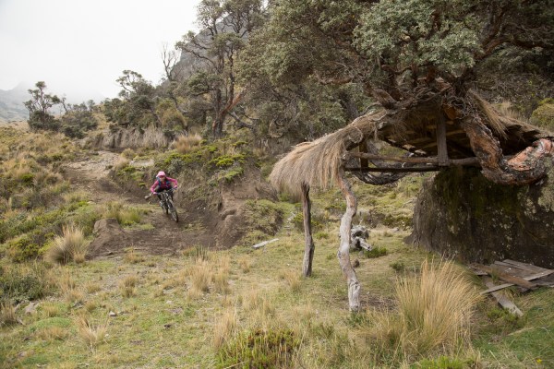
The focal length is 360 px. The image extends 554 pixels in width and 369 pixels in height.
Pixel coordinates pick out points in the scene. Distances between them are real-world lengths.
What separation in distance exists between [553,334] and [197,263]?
23.1ft

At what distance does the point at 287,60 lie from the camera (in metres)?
6.48

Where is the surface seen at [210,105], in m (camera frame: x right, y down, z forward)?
(-4.87, -5.82, 26.83)

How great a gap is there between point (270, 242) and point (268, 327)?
6833mm

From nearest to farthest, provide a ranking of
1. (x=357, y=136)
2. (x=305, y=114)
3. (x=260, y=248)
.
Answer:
(x=357, y=136) < (x=260, y=248) < (x=305, y=114)

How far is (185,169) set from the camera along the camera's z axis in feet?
56.3

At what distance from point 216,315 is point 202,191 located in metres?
9.91

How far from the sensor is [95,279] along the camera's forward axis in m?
8.17

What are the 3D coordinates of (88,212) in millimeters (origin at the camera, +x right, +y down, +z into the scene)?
(-7043, 1050, 13570)

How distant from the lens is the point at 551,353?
353 cm

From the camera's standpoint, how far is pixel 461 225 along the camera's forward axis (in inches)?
320

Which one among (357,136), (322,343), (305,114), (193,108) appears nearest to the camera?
(322,343)

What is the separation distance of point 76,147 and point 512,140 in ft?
94.9

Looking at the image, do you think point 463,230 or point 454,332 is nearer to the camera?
point 454,332

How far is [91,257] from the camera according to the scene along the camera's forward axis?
1002 cm

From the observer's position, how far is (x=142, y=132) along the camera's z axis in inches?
1113

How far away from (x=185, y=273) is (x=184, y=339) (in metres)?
3.26

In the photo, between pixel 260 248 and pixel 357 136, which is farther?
pixel 260 248

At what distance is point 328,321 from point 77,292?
4.83 meters

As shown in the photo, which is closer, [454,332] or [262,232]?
[454,332]

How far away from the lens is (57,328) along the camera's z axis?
5.32 meters

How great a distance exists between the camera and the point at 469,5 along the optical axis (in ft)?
15.5

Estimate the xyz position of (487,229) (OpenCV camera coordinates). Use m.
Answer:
(4.22, 0.90, 7.31)
